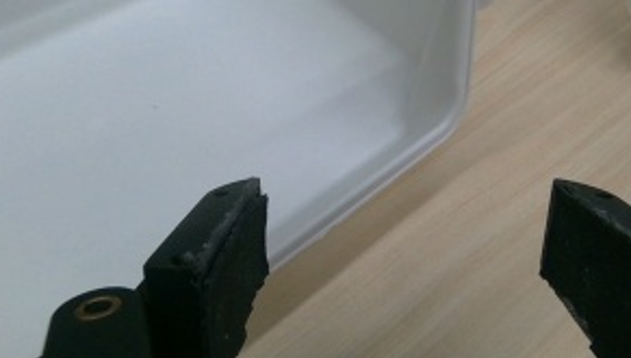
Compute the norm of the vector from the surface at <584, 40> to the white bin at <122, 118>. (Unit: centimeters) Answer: It comes to 24.2cm.
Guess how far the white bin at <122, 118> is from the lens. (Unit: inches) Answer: Estimated at 9.0in.
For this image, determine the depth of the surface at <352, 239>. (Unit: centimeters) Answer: Looks like 19.1cm.
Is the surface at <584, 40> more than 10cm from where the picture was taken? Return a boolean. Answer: true
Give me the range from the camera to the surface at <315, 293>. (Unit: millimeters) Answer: About 180mm.
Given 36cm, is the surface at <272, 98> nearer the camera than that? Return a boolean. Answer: true
